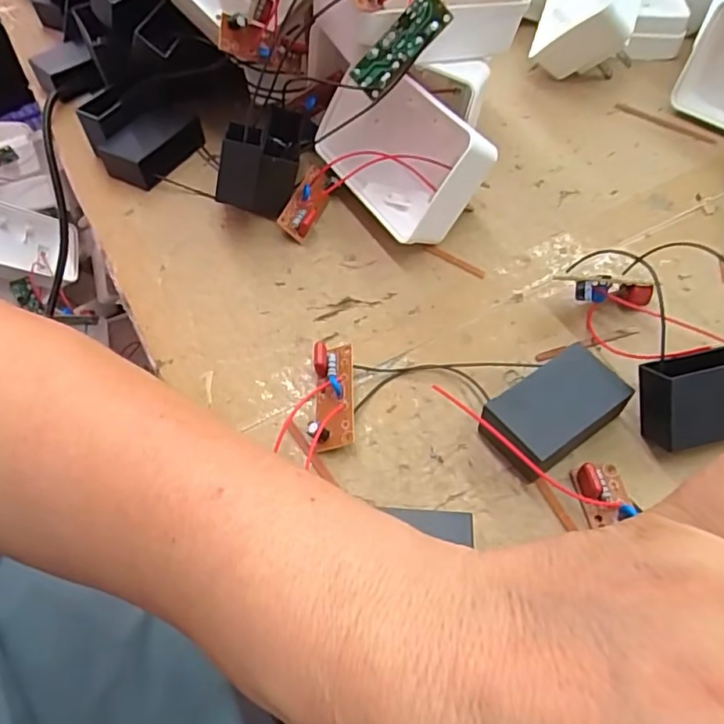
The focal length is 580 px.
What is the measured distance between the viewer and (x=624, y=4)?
310 millimetres

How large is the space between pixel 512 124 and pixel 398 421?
20.7 centimetres

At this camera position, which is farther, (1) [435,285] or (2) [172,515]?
(1) [435,285]

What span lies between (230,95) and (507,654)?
0.323 metres

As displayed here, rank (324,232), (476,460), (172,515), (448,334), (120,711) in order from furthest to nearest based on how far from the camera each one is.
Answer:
(120,711)
(324,232)
(448,334)
(476,460)
(172,515)

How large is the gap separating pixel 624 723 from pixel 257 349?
0.187 meters

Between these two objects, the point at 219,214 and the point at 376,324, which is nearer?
the point at 376,324

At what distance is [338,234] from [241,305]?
61 millimetres

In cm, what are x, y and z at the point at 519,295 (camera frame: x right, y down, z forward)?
(7.0, -3.0, 25.9)

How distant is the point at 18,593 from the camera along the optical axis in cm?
34.7

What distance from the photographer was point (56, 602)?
13.76 inches

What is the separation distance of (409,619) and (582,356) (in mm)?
133

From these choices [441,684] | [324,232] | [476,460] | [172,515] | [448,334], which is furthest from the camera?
[324,232]

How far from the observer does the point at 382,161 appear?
0.276m

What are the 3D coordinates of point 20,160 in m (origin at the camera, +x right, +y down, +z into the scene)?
(-0.292, -0.172, 0.497)

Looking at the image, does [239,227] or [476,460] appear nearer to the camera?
[476,460]

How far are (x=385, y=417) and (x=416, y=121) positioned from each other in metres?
0.158

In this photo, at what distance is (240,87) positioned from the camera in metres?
0.327

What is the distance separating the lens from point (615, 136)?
1.060 ft

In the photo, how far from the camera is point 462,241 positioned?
0.282 metres

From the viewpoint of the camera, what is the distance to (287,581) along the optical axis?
0.425ft

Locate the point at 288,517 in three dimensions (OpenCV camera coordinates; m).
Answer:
(-0.018, 0.038, 0.142)

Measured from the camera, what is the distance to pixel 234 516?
14.2cm
